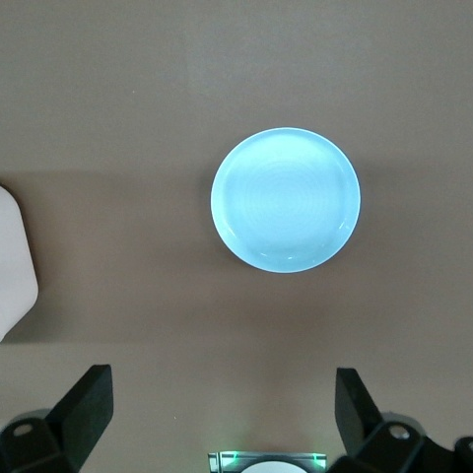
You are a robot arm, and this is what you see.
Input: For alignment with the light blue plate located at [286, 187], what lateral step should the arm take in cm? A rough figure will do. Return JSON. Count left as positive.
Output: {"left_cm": -6}
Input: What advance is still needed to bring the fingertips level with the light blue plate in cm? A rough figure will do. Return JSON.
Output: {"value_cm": 33}
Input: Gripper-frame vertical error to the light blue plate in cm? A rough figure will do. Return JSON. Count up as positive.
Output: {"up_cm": 9}
